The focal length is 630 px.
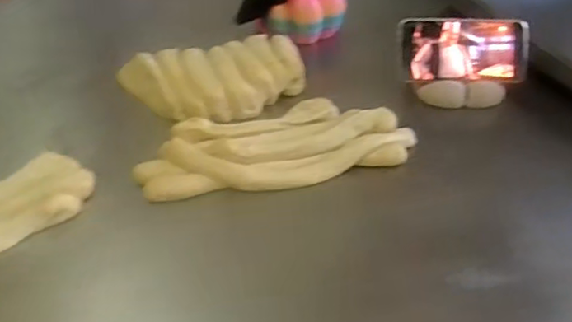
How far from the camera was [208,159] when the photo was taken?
61.0 centimetres

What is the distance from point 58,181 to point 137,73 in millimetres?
187

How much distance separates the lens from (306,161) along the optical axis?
626 mm

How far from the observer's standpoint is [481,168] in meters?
0.67

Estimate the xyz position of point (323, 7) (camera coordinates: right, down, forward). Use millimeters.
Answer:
(50, -202, 814)

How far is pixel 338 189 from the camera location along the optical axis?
0.63 meters

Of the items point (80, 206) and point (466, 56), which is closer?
point (80, 206)

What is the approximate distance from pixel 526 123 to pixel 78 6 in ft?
2.40

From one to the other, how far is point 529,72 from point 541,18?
0.45 meters

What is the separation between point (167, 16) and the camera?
42.80 inches

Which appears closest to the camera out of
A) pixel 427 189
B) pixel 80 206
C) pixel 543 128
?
pixel 80 206

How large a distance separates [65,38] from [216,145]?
57.8 cm

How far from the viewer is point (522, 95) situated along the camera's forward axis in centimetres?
74.5

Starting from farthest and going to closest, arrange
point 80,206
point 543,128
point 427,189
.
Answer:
point 543,128 → point 427,189 → point 80,206

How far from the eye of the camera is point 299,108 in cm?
71.1

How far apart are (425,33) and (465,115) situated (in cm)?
11.0

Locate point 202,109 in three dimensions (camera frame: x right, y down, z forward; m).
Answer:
(-0.090, -0.057, 0.692)

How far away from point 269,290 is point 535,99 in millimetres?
400

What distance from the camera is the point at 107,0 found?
3.396 ft

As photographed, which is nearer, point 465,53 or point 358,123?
point 358,123

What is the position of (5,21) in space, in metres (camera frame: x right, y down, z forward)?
(-0.480, -0.240, 1.123)

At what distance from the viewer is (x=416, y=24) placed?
2.397ft

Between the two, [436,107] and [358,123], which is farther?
[436,107]
